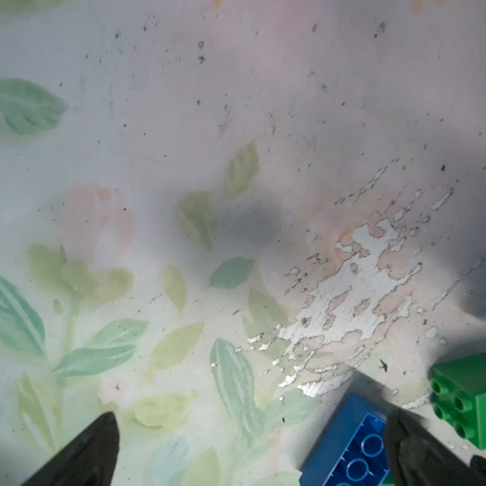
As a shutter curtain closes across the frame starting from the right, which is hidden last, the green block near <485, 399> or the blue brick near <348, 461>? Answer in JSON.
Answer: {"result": "the blue brick"}
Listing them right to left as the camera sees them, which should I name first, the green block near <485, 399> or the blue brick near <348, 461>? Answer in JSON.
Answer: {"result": "the green block"}
